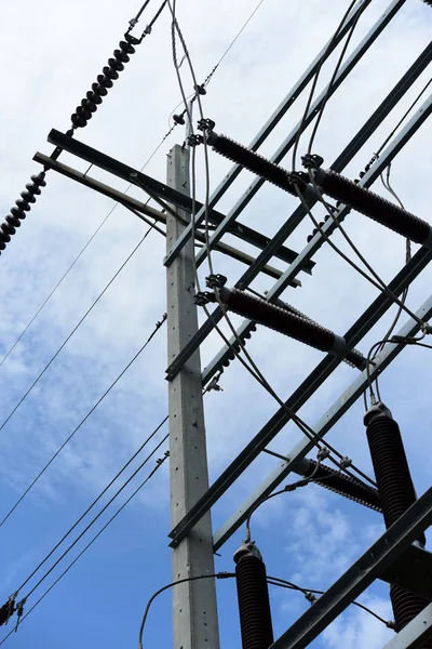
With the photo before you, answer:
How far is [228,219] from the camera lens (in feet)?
23.2

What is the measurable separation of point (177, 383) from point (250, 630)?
211 centimetres

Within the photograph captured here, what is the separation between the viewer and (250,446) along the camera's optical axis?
18.5 ft

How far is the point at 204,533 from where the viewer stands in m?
5.54

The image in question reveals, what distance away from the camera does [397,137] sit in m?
6.46

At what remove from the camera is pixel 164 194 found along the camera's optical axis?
768cm

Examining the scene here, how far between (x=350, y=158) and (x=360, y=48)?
916mm

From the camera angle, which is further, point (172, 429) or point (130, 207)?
point (130, 207)

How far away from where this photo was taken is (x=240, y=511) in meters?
5.57

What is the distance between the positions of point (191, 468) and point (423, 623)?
237 cm

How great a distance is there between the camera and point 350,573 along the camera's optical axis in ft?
12.3

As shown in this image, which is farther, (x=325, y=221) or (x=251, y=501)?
(x=325, y=221)

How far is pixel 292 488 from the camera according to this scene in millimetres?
5711

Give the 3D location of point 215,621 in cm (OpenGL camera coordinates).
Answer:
(0, -142, -514)

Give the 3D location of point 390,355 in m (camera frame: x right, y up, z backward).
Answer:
(0.89, -0.16, -5.44)

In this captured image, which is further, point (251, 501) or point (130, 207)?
point (130, 207)

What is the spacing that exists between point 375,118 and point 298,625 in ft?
11.9

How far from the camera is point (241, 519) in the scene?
18.1ft

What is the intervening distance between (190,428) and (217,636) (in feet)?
4.18

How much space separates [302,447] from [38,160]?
3.70m

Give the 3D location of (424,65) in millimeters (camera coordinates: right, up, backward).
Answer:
(1270, 1571, -6500)

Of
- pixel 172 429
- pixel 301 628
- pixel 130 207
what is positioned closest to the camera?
pixel 301 628

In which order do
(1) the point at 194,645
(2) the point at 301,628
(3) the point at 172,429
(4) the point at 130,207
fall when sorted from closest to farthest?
1. (2) the point at 301,628
2. (1) the point at 194,645
3. (3) the point at 172,429
4. (4) the point at 130,207
